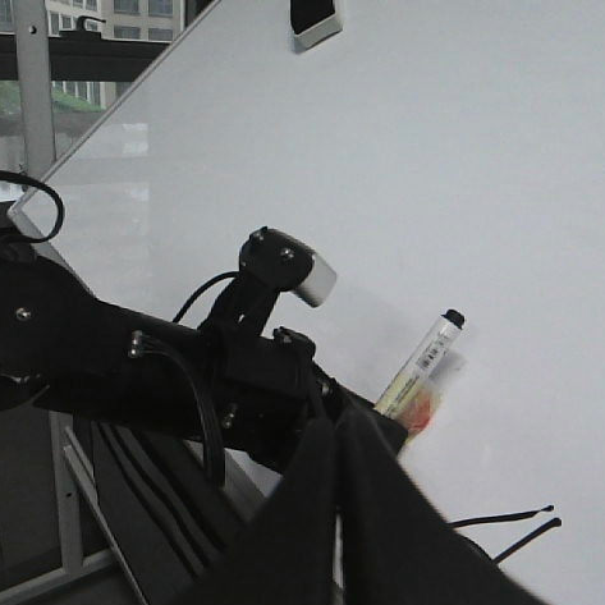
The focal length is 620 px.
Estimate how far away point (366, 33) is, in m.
0.657
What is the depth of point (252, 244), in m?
0.329
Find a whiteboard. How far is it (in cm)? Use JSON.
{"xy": [525, 166], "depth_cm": 46.4}
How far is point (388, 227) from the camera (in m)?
0.502
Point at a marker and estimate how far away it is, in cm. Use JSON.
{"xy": [443, 333], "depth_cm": 39.8}
